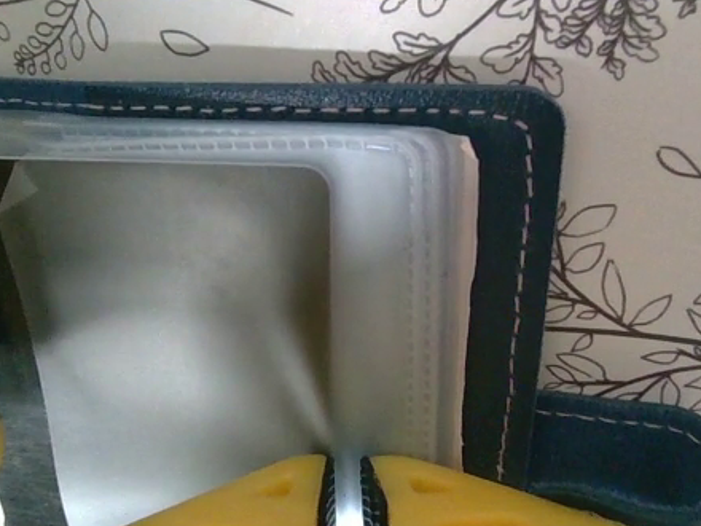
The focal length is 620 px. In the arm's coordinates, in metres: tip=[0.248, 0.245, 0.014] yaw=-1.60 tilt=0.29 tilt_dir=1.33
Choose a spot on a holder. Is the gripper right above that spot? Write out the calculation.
Holder: at (516, 262)
Spot straight below the gripper: (353, 480)
Offset right in the image ≈ 0.020 m
Offset up in the image ≈ 0.038 m
Image right, in the arm's axes = (cos(yaw), sin(yaw)) = (cos(-1.60), sin(-1.60)) = (-0.029, -1.000)
Image up, in the arm's axes = (-sin(yaw), cos(yaw)) = (1.000, -0.029)
Move = offset right * image right + offset up * image up = 0.020 * (-0.029, -1.000) + 0.038 * (1.000, -0.029) = (0.037, -0.021) m
New position = tip + move = (0.248, 0.245) + (0.037, -0.021) = (0.285, 0.224) m
Length of the move = sqrt(0.037^2 + (-0.021)^2) = 0.043 m
Lined up (within 0.02 m)? 0.043 >= 0.02, so no
